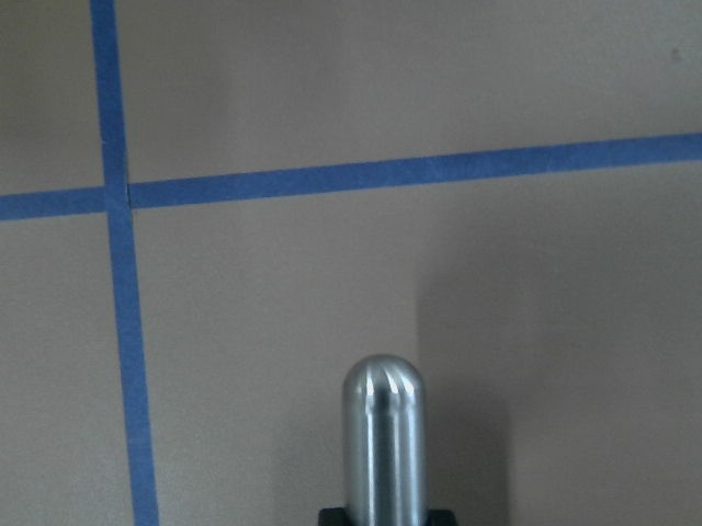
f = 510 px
Query: What's the distance from my viewpoint to the point at 680,148 (inches)?
Result: 6.9
Query: Please tell me the depth of the point at 37,20 as seen from the camera. (in inches)
Result: 7.5
Query: I'd like the distance from the camera to the point at 181,110. (in inches)
Result: 7.4
